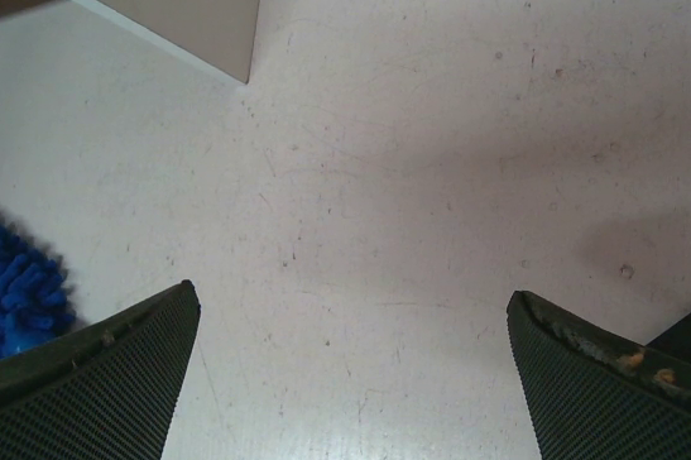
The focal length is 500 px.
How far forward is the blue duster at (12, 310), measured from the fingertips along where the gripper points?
81 mm
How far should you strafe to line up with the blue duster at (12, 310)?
left: 216 mm
